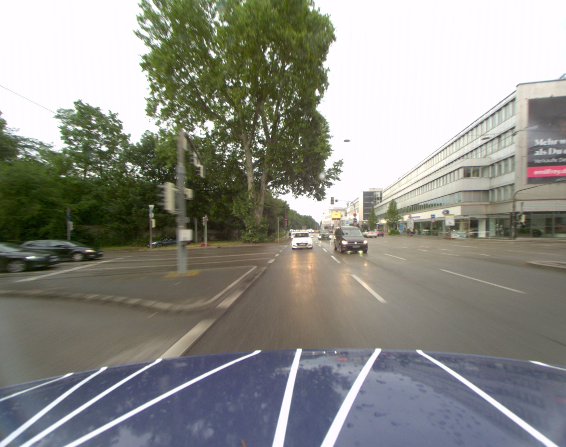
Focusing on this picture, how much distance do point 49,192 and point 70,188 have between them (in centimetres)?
300

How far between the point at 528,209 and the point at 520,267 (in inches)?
1071

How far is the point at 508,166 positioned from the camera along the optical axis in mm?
28994

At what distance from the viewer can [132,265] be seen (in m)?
14.0

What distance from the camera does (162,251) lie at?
75.8 ft

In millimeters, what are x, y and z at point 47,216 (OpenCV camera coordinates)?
(-23612, -672, 25578)

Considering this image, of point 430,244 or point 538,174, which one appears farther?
point 538,174

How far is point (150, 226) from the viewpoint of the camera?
30.5 metres

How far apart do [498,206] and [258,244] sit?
3213cm

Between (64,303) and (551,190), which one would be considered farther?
(551,190)

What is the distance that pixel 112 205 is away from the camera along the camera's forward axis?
3061 centimetres

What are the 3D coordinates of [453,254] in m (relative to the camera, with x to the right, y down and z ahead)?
(10.17, 1.83, 13.08)

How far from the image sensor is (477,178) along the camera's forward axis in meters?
32.0

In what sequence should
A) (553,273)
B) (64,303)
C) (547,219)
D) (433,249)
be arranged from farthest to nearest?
(547,219), (433,249), (553,273), (64,303)

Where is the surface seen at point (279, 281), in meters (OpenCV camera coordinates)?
(-0.07, 1.95, 7.75)

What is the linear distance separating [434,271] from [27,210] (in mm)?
34055

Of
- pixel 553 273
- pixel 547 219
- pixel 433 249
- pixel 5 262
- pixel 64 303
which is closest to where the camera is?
pixel 64 303

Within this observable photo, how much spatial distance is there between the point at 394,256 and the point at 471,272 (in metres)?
5.08

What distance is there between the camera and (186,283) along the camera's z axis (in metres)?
7.58

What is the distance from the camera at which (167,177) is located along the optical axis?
3566 cm

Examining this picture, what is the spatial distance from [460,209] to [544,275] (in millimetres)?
32153

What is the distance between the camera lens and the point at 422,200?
4778 centimetres

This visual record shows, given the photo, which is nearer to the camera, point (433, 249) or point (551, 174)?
point (433, 249)
